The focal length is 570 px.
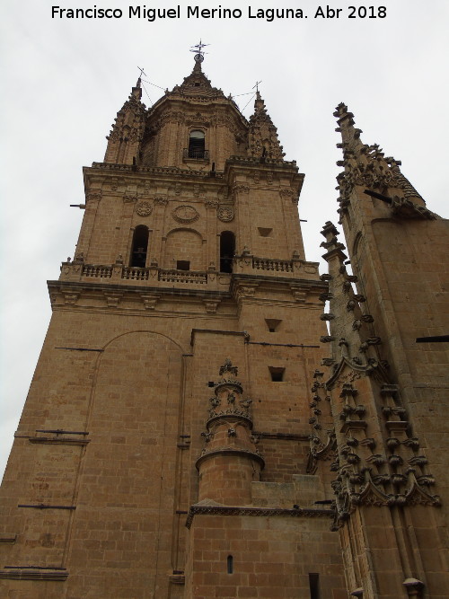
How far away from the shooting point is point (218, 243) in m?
24.8

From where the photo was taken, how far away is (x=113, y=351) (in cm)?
1941

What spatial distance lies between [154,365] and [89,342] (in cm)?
243

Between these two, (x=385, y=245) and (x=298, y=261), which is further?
(x=298, y=261)

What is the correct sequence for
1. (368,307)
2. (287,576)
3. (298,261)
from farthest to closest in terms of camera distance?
(298,261) → (287,576) → (368,307)

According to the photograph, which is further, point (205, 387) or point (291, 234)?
point (291, 234)

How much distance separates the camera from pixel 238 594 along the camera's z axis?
1135 cm

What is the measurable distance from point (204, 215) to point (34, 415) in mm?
12335

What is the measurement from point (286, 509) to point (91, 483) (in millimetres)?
6201

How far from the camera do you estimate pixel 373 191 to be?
32.6 ft

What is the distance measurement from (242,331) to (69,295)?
256 inches

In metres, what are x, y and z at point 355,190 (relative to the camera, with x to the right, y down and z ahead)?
(2.35, -1.95, 10.26)

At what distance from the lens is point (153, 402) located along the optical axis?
59.3ft

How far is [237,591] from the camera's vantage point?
11383mm

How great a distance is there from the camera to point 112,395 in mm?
18094

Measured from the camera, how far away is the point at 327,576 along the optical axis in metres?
11.7

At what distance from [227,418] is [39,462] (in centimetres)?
574

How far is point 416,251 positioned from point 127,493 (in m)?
10.7

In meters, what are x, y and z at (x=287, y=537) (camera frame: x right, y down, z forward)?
(1.35, 5.06, 12.15)

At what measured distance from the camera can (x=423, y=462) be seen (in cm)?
677

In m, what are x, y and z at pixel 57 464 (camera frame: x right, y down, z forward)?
(-4.72, 4.69, 16.20)

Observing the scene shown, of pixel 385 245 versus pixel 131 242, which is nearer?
pixel 385 245

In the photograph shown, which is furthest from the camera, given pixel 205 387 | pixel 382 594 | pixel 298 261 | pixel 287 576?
pixel 298 261
